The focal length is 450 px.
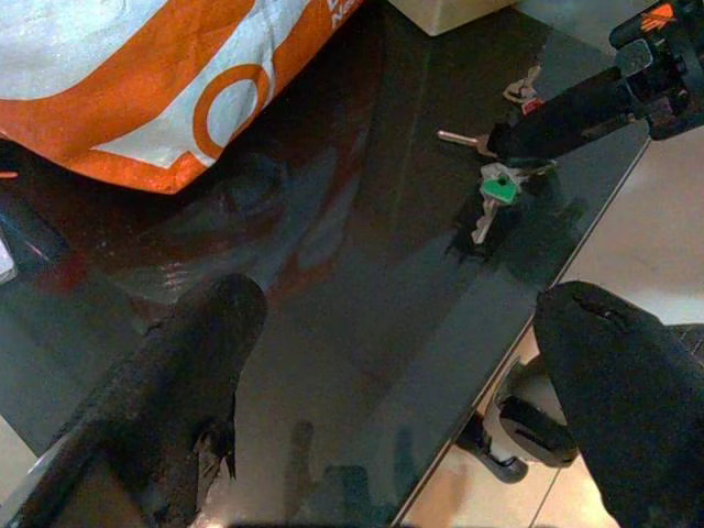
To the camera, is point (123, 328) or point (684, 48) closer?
point (684, 48)

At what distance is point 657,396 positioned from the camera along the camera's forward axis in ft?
0.216

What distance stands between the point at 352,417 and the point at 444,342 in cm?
6.1

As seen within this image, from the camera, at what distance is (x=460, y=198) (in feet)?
0.882

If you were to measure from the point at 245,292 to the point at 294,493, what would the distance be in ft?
0.487

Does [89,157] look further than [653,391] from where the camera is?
Yes

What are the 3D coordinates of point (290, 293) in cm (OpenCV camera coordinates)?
(-3.4, 1.7, 24.2)

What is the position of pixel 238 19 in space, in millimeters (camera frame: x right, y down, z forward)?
(-55, -115, 211)

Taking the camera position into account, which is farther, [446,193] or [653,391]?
[446,193]

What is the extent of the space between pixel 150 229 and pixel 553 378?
22.8 centimetres

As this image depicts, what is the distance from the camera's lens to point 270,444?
0.694ft

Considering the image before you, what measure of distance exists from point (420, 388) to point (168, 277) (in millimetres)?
145

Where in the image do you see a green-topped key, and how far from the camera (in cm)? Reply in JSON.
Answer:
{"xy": [496, 188], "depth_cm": 26.9}

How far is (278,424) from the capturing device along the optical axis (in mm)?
215

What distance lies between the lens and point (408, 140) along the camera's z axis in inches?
11.25

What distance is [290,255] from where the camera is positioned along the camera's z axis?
251mm

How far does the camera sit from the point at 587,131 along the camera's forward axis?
0.702 ft

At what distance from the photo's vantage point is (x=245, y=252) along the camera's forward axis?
0.251 metres
